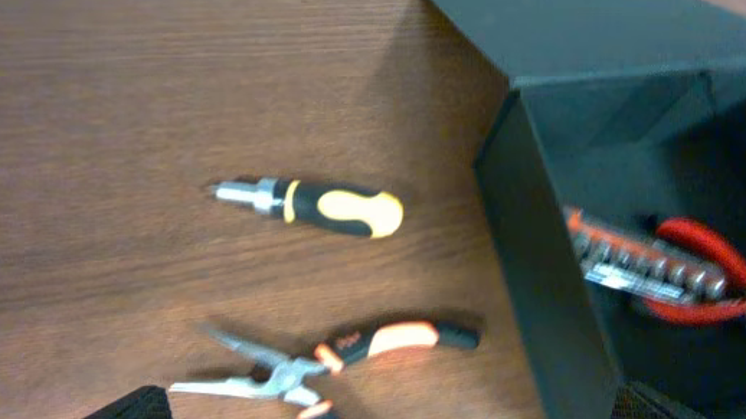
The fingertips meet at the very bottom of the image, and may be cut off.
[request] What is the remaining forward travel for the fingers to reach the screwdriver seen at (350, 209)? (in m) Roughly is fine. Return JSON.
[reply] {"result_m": 0.18}
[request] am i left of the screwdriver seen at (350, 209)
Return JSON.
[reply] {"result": false}
